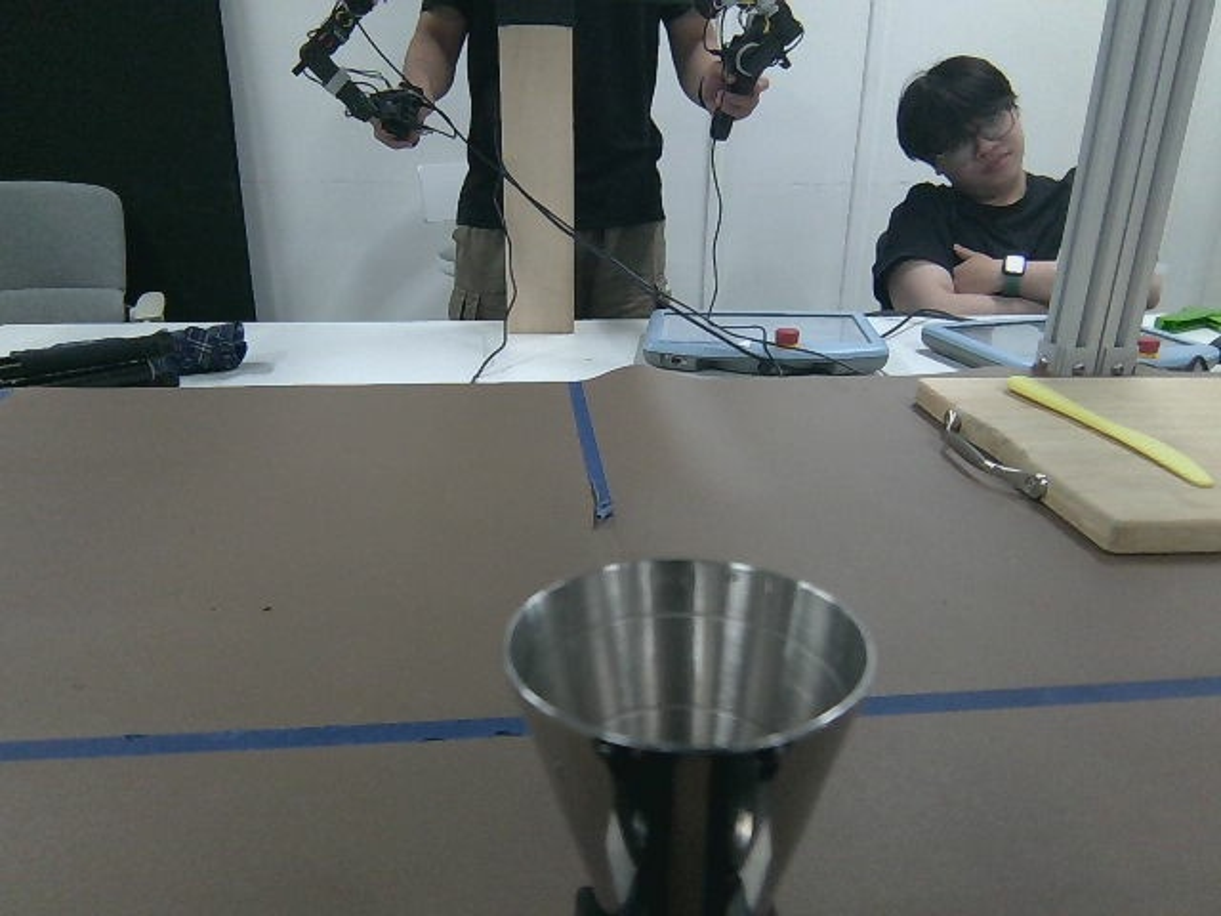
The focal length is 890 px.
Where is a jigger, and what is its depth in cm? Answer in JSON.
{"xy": [689, 687], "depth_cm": 21.2}
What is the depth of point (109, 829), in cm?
25.0
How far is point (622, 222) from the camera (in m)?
1.582
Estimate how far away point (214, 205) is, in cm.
219.0
